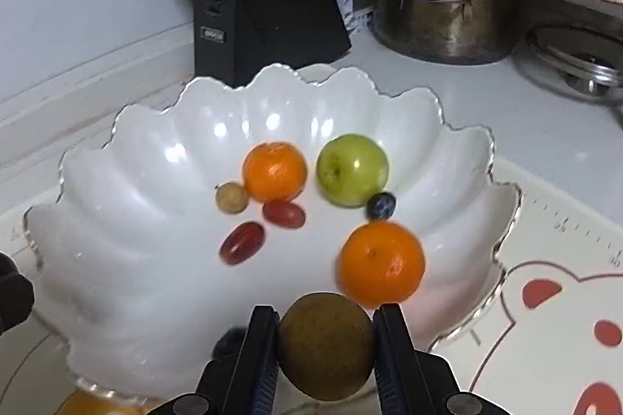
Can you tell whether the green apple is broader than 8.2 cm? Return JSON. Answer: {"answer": false}
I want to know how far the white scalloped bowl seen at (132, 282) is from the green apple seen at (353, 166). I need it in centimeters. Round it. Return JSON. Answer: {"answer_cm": 16}
